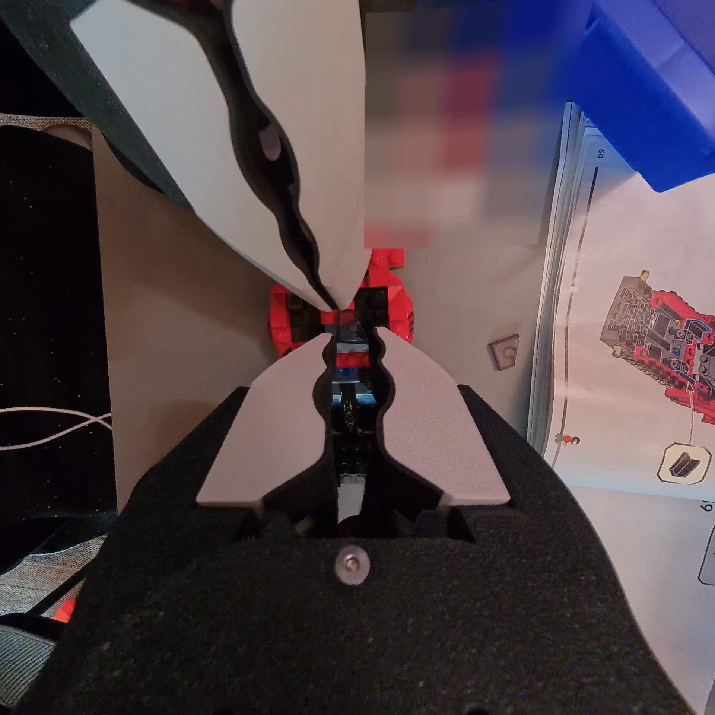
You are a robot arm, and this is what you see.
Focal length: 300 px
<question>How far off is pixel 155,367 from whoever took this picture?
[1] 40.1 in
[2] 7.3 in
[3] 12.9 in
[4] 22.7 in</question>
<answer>[2]</answer>
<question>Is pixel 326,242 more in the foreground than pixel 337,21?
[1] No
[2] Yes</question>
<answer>[1]</answer>
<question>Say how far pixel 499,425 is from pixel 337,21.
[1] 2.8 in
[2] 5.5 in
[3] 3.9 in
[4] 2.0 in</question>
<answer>[3]</answer>
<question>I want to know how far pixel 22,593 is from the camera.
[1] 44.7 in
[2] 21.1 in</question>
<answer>[1]</answer>
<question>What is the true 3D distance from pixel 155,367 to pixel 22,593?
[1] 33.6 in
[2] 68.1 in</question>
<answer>[2]</answer>
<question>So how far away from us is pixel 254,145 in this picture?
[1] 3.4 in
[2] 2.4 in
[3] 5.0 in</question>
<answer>[1]</answer>
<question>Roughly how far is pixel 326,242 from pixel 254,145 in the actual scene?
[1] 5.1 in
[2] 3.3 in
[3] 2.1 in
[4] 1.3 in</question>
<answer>[4]</answer>
